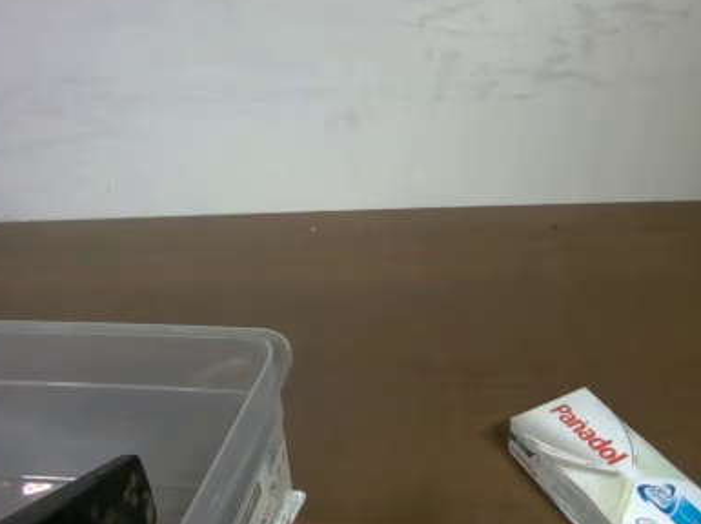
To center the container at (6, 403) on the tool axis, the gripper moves 21.4 cm left and 10.9 cm down.
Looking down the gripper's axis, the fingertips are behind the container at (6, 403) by 16.4 cm.
